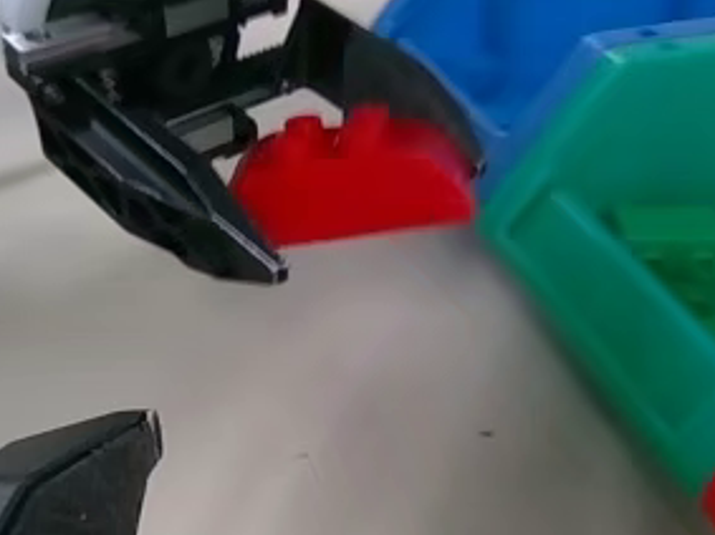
Find the real distance, not the image one, between the spot at column 592, row 465 and the spot at column 620, row 493.
Options: 2.4 centimetres | 1.2 centimetres
Answer:
1.2 centimetres
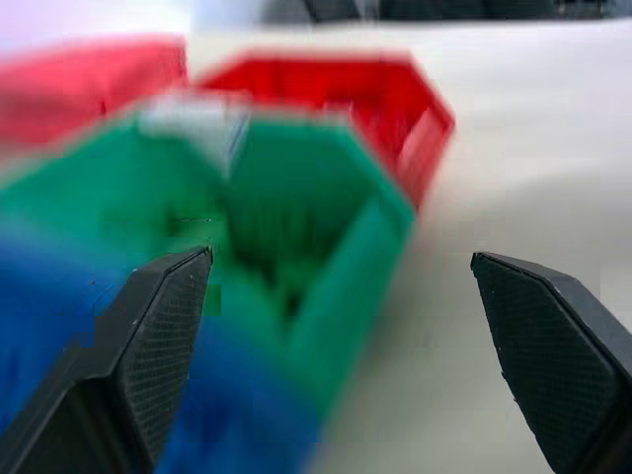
Find the real distance, not the image one, between the spot at column 590, row 440 and the spot at column 77, row 391.
Options: 12.9 centimetres | 7.8 centimetres | 2.9 centimetres | 4.7 centimetres
Answer:
7.8 centimetres
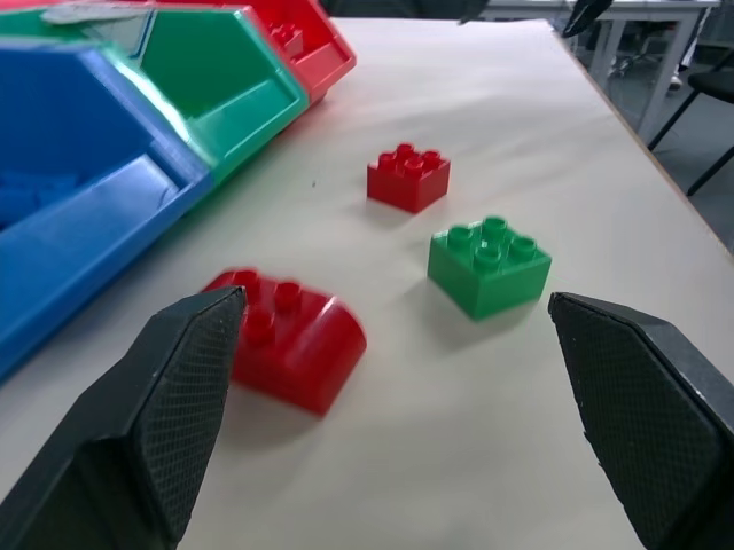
Find the real distance, not the image one, between the spot at column 320, row 190 and the spot at column 150, row 105.
Options: 9.3 centimetres | 2.4 centimetres | 18.4 centimetres | 4.7 centimetres
Answer:
9.3 centimetres
